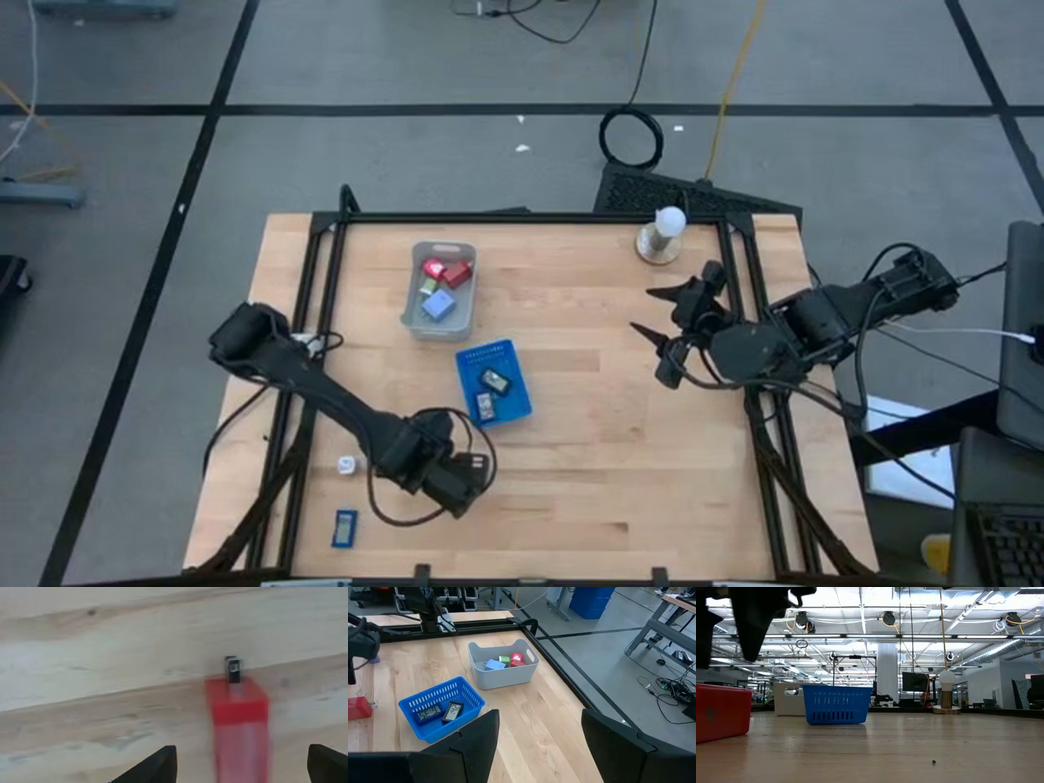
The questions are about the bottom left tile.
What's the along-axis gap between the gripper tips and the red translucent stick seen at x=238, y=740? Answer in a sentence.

The along-axis distance from the fingertips to the red translucent stick seen at x=238, y=740 works out to 0.9 inches.

